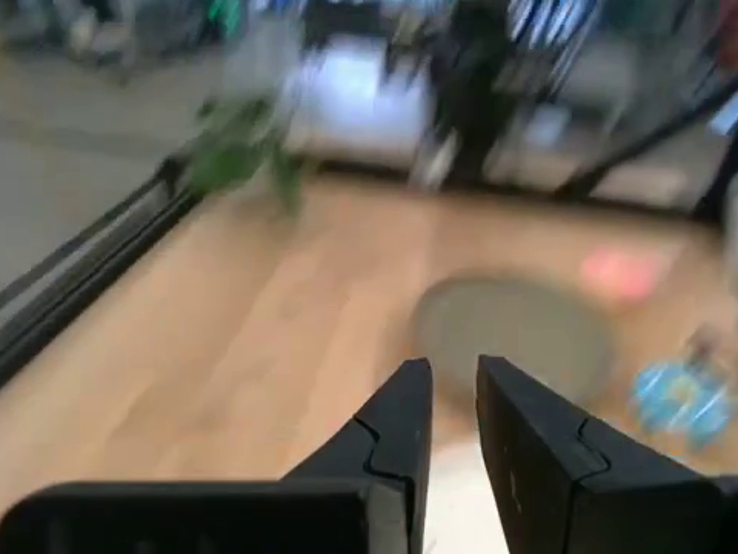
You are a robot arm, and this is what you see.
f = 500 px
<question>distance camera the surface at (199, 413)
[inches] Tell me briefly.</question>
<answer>Looks like 16.9 inches.</answer>
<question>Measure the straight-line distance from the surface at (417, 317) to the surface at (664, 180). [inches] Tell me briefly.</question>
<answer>Around 20.5 inches.</answer>
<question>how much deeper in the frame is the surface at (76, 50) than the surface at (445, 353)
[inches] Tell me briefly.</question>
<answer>125.5 inches.</answer>
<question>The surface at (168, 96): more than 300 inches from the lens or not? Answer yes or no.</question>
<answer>no</answer>
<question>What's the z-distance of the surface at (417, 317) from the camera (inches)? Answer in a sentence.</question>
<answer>The depth is 20.9 inches.</answer>
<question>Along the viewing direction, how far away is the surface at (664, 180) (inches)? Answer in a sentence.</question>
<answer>The surface at (664, 180) sits about 30.0 inches away.</answer>
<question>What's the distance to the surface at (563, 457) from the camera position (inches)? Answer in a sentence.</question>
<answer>It's roughly 2.4 inches from the lens.</answer>
